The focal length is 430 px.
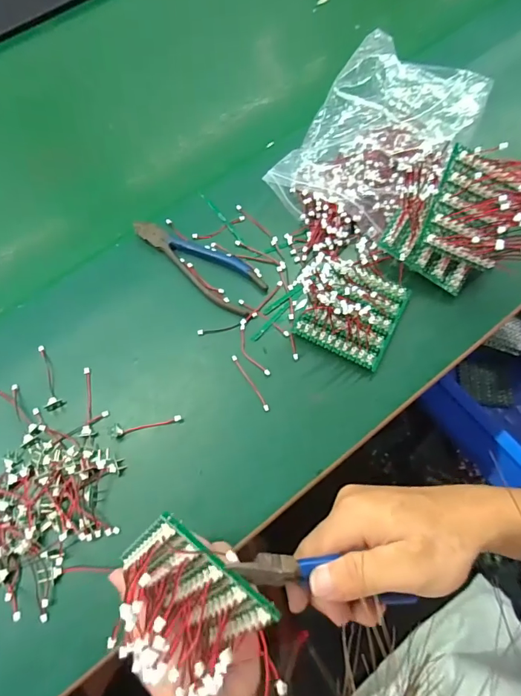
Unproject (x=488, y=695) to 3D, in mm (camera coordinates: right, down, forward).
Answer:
(173, 264, 325)

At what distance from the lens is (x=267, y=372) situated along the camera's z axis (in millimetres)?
379

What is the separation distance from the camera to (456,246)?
1.232 ft

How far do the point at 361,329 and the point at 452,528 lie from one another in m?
0.177

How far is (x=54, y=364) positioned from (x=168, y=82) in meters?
0.520

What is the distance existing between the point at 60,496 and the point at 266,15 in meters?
1.835

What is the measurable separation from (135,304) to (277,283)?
0.453 feet

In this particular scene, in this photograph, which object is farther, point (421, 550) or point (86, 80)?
point (86, 80)

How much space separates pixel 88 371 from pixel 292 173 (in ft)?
0.911

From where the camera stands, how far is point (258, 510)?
1.123ft

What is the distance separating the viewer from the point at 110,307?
409mm

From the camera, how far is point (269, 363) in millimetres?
382

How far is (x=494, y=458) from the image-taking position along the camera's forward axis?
0.631 meters

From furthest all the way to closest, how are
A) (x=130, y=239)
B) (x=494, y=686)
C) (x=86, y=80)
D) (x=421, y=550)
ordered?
1. (x=86, y=80)
2. (x=130, y=239)
3. (x=494, y=686)
4. (x=421, y=550)

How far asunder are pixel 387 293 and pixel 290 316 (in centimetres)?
9.1

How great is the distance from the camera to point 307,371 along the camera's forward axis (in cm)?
38.1

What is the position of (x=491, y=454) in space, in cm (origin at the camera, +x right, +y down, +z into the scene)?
(34.2, 15.8, 63.5)

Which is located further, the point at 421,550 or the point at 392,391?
the point at 392,391

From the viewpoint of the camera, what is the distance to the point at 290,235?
0.427 m

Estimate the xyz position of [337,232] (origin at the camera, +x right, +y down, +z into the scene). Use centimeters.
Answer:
(7.4, -11.1, 41.1)

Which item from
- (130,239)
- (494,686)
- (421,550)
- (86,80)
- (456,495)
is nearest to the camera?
(421,550)

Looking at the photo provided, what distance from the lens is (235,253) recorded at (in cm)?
42.3

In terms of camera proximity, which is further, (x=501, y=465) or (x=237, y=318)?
(x=501, y=465)
